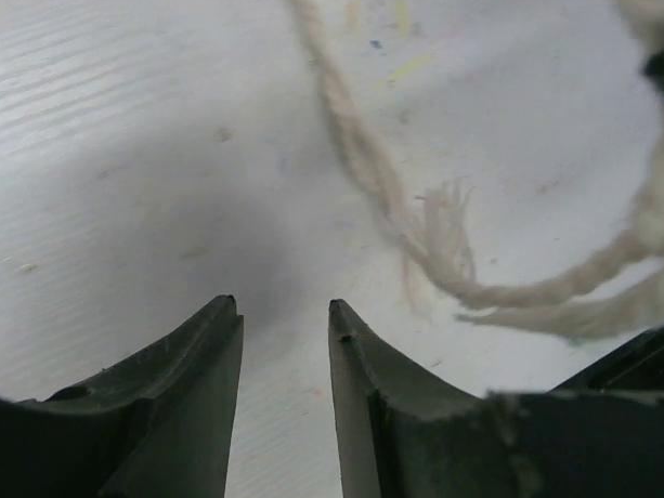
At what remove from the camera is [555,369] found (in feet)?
0.905

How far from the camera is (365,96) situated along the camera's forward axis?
190 mm

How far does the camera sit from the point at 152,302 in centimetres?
17.1

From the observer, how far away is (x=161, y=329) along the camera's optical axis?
0.175 m

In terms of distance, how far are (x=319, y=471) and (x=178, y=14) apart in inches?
7.93

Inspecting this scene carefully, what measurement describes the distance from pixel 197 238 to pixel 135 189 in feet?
0.093

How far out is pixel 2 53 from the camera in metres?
0.136

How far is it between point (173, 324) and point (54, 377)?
0.150ft

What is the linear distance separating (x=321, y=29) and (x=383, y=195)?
0.231 ft

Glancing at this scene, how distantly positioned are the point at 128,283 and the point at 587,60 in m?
0.235

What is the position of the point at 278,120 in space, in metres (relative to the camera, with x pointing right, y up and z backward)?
(-0.020, 0.049, -0.177)

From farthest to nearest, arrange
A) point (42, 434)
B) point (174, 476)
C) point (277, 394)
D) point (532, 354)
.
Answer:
1. point (532, 354)
2. point (277, 394)
3. point (174, 476)
4. point (42, 434)

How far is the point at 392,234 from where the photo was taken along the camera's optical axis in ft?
0.689

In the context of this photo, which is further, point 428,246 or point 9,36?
point 428,246

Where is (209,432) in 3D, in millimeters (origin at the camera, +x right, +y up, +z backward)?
(-28, -42, -104)

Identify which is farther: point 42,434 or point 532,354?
point 532,354

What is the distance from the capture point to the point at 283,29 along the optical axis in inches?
6.72

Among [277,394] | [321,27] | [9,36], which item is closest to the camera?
[9,36]

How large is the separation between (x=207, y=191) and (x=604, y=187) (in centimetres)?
21.2

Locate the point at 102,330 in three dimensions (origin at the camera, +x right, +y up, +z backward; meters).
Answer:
(-0.084, -0.030, -0.165)

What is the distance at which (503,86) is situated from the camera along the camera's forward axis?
8.58 inches

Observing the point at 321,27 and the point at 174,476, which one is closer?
the point at 174,476

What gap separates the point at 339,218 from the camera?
0.646 feet
